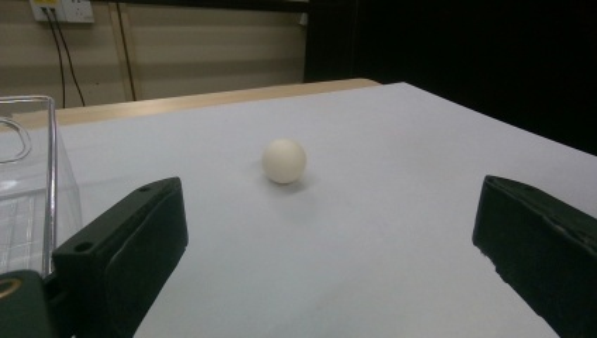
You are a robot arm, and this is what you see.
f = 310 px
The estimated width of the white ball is 4 cm.
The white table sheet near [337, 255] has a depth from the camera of 22 cm.
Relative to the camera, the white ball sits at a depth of 26 cm.
